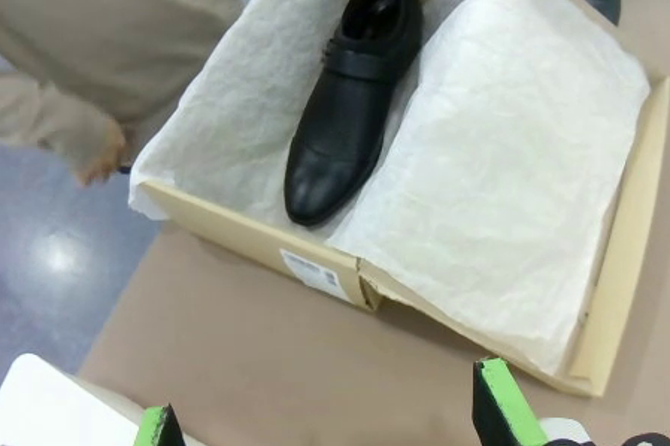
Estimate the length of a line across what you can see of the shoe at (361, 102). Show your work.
True size ≈ 7.3 cm
Edges: (316, 86), (387, 112)
Apparent size = √((387 - 316)² + (112 - 86)²) = 76 px
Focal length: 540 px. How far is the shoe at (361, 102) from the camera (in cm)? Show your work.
Distance from the camera = focal length × true size / apparent size = 540 × 7.3 / 76 = 51.9 cm
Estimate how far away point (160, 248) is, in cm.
55.3
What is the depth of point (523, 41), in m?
0.43
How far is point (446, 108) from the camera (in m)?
0.40
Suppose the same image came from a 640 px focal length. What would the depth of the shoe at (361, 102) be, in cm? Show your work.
Distance from the camera = focal length × true size / apparent size = 640 × 7.3 / 76 = 61.5 cm
